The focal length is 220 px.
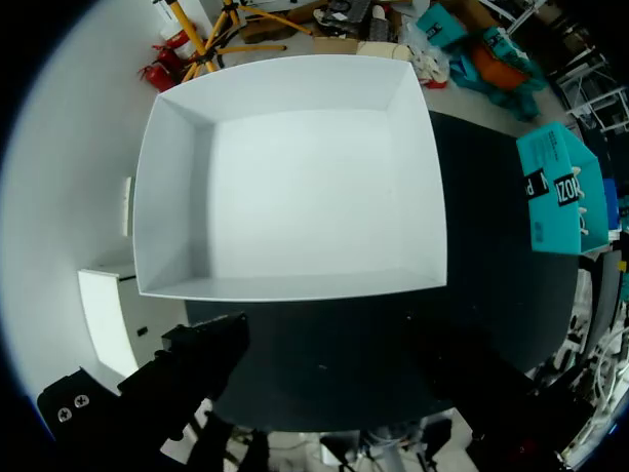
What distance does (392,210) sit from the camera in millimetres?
339

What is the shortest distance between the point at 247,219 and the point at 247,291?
0.462 feet

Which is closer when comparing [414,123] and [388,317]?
[414,123]

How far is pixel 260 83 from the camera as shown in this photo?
0.835 feet

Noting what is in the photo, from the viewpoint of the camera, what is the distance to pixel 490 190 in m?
0.33

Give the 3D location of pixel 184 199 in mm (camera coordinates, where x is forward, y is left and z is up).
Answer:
(334, 233, 66)

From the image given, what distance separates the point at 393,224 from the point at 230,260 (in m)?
0.28

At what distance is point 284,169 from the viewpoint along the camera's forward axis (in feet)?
1.13

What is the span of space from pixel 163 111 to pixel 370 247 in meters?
0.41

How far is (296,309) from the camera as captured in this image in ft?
1.12

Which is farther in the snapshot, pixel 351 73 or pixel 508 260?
pixel 508 260

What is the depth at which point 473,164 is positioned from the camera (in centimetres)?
33.4

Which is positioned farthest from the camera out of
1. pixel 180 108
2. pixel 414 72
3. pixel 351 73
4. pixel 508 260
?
pixel 508 260

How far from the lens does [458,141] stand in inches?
13.23

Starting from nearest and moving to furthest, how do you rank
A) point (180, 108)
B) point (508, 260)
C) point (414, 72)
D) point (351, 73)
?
point (414, 72) → point (351, 73) → point (180, 108) → point (508, 260)

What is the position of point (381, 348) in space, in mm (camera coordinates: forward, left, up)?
(337, -117, -200)

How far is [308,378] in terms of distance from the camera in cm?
34.1

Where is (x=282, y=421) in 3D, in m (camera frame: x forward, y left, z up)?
(0.343, 0.076, -0.404)

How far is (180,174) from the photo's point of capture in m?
0.32

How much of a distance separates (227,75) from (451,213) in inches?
16.89

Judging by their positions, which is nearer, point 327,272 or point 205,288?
point 205,288

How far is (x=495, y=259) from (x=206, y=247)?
1.843 ft

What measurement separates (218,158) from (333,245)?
0.852ft
